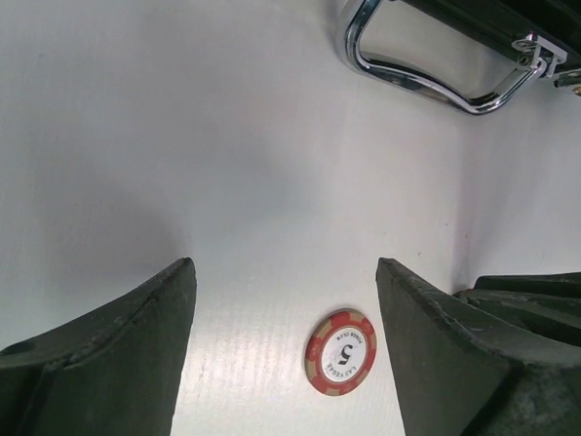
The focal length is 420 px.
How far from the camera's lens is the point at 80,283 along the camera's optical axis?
13.7 cm

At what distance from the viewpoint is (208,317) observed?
0.530 feet

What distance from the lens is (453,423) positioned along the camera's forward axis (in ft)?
0.266

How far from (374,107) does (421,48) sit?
0.138 ft

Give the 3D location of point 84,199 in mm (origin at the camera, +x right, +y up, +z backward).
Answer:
(-67, 6, -135)

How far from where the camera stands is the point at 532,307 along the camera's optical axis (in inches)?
7.43

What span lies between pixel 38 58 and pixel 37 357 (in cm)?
9.8

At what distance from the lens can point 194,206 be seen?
0.506ft

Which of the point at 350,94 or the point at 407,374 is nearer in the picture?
the point at 407,374

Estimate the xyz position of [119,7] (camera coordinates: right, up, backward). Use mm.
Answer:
(-56, 68, -135)

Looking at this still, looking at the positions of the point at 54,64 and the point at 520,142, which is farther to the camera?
the point at 520,142

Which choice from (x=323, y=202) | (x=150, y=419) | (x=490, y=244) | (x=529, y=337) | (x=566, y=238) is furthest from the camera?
(x=566, y=238)

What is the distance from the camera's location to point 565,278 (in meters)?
0.194

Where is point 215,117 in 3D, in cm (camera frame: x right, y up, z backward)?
(-2.8, 3.7, -15.5)

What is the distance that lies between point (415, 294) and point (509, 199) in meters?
0.181

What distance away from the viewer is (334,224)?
188mm

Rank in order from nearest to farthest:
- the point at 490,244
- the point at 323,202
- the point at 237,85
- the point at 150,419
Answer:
1. the point at 150,419
2. the point at 237,85
3. the point at 323,202
4. the point at 490,244

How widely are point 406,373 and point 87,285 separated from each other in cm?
10.4

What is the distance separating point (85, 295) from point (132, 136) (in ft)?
0.181

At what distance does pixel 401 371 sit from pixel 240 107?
0.107 m

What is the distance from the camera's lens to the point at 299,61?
17.1 cm

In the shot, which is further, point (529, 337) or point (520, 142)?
point (520, 142)

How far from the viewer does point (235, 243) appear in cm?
16.4
